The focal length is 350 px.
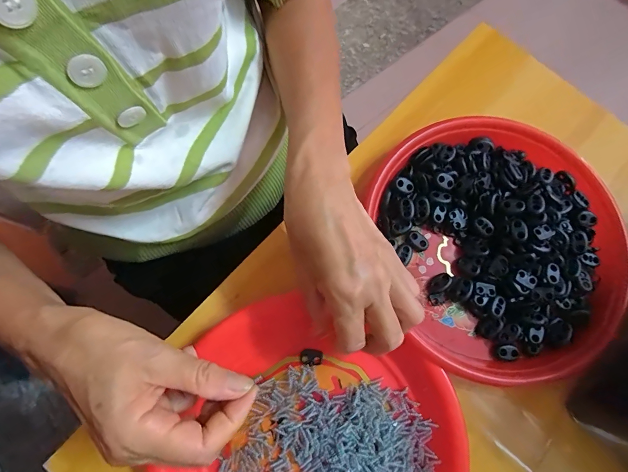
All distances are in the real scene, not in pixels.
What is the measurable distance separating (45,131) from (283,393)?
0.235 metres

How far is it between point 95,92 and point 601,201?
0.407 m

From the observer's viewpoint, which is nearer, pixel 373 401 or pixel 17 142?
pixel 17 142

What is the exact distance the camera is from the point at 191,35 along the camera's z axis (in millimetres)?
202

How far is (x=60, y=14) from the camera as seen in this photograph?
163 millimetres

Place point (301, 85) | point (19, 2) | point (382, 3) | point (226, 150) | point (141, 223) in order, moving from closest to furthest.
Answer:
1. point (19, 2)
2. point (301, 85)
3. point (226, 150)
4. point (141, 223)
5. point (382, 3)

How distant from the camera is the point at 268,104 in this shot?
1.134 ft

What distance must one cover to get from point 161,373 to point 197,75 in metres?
0.186

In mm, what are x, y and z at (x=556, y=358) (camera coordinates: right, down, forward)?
(208, 105, 282)

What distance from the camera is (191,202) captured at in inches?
12.55

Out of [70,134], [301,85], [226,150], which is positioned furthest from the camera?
[226,150]

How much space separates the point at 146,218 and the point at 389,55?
0.894m

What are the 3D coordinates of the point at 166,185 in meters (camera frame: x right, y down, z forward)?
(-0.111, -0.038, 0.270)

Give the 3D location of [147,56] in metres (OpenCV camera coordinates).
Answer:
(-0.093, -0.100, 0.202)

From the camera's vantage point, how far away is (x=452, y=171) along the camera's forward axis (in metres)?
0.318

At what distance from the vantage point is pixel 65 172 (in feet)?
0.709

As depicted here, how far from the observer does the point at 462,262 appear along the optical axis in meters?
0.310

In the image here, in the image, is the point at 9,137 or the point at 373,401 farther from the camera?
the point at 373,401

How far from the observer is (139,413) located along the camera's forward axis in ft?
0.630

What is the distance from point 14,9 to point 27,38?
0.015 metres

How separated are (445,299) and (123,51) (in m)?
0.290

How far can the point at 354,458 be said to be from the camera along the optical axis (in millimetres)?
262
